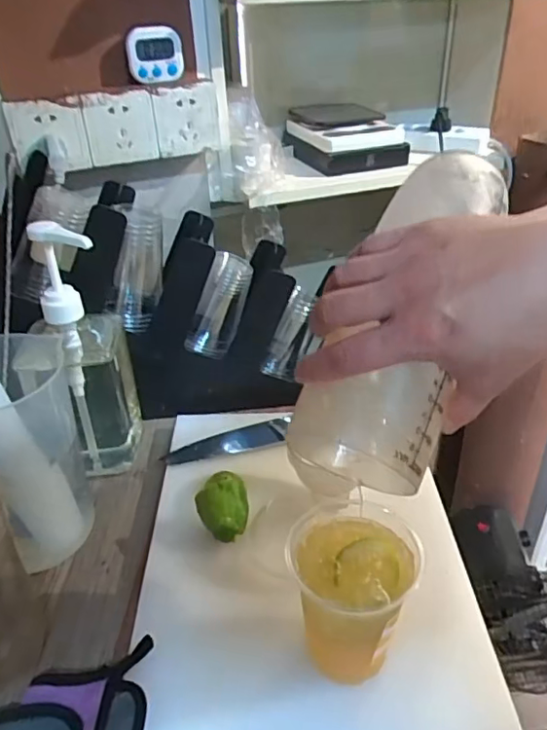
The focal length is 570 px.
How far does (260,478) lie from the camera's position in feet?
2.067

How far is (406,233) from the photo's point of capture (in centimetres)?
32.1

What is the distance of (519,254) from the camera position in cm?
27.6

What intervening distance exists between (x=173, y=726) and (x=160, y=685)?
0.105ft

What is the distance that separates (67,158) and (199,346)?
11.29 inches

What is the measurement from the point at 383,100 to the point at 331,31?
0.219 m

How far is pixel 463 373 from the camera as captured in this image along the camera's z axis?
30.6 centimetres

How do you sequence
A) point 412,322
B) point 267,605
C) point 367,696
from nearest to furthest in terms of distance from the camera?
point 412,322, point 367,696, point 267,605

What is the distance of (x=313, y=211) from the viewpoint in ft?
3.419

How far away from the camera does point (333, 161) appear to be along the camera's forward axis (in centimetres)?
85.8

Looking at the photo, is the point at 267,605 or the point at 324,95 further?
the point at 324,95

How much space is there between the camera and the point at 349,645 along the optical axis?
1.330 feet

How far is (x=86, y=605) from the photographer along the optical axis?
533 mm

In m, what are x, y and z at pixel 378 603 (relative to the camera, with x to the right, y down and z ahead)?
(0.071, 0.161, 0.385)

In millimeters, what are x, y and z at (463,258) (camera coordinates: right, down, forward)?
(96, -54, 288)

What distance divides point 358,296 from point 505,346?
0.261 feet

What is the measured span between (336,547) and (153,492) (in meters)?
0.297

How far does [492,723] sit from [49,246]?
567mm

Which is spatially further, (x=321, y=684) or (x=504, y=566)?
(x=504, y=566)

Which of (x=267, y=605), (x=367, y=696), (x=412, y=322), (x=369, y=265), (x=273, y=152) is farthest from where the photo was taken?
(x=273, y=152)

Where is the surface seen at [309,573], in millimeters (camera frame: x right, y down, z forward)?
(26, 148, 403)

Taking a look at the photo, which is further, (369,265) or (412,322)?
(369,265)

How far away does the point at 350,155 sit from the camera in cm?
85.8
